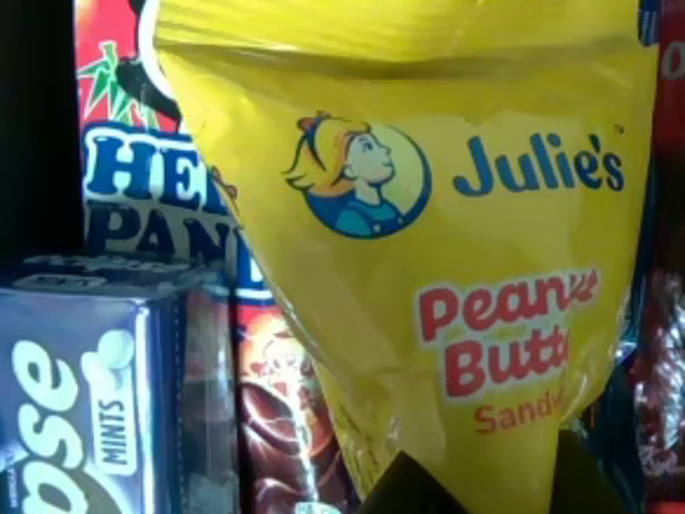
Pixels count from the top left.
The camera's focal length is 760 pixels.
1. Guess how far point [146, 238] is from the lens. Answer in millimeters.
142 mm
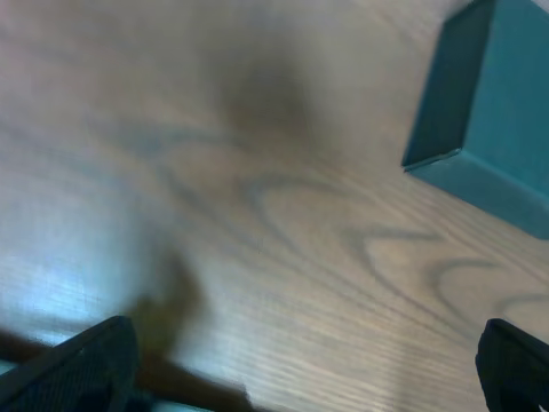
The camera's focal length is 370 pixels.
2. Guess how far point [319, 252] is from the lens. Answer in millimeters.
331 mm
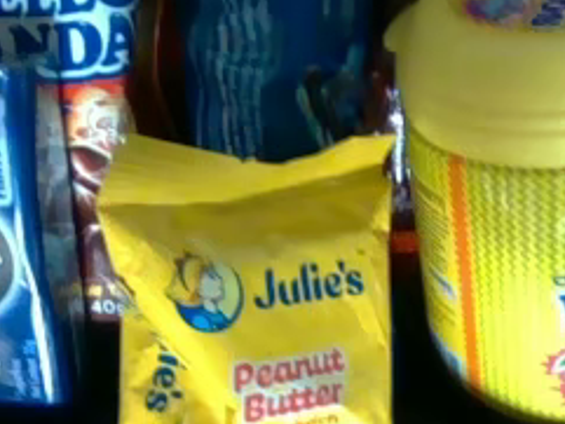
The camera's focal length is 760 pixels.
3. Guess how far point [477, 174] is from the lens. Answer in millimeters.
140 mm
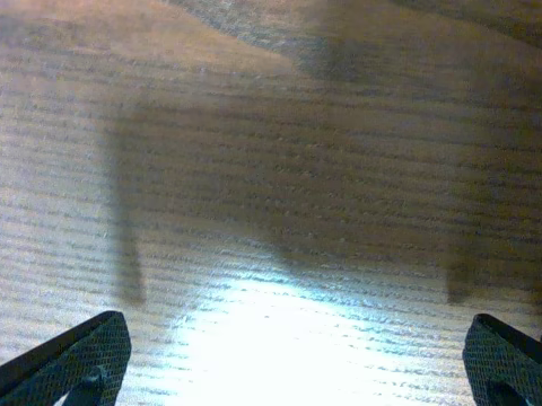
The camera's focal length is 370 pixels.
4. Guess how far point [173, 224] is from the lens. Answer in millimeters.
103 mm
